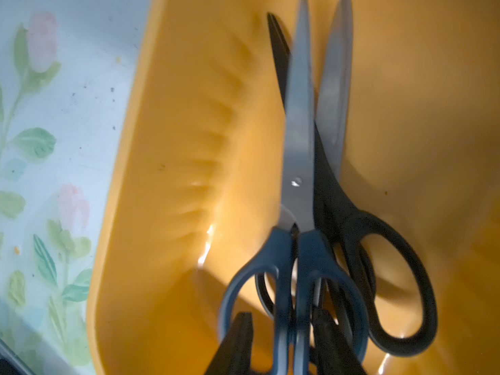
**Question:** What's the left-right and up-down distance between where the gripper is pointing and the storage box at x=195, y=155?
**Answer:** Left: 4.5cm, up: 4.8cm.

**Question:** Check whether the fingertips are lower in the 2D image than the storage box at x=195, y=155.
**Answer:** Yes.

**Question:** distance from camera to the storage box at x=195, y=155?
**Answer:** 12.4cm.

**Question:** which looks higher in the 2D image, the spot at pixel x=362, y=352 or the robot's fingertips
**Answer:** The robot's fingertips.

